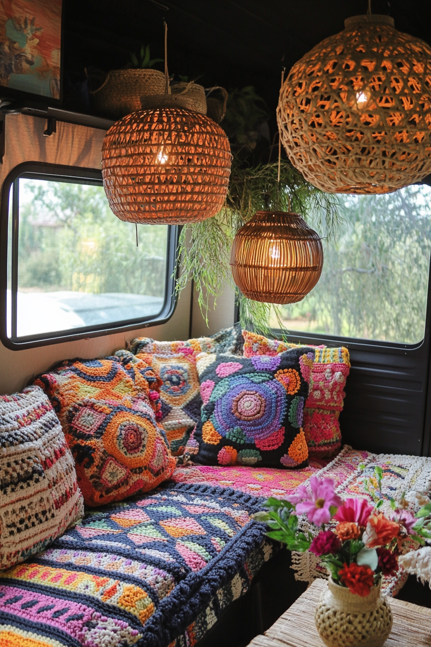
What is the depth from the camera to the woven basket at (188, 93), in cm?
262.9
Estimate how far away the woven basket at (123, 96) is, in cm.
252.1
